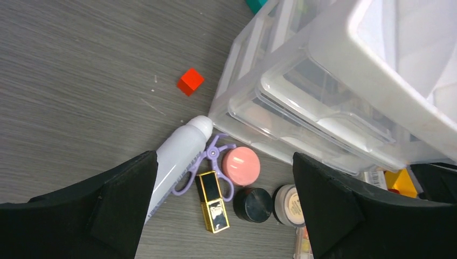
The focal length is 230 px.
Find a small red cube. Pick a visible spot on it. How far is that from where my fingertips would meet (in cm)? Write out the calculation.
Where the fingertips would meet: pixel (224, 159), depth: about 14.9 cm
Small red cube: pixel (191, 80), depth: about 31.2 cm
Ahead = object depth - fingertip depth = 31.2 - 14.9 = 16.3 cm
Right of the fingertips: about -4.8 cm
Down from the fingertips: about -8.5 cm
Distance = sqrt(ahead^2 + right^2 + down^2) = sqrt(16.3^2 + (-4.8)^2 + (-8.5)^2) = 19.0 cm
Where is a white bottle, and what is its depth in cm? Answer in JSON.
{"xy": [181, 148], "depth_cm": 26.7}
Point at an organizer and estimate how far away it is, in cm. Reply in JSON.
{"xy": [337, 91], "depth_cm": 19.9}
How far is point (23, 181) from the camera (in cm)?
22.8
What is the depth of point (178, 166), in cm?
26.1
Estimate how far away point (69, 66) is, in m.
0.27
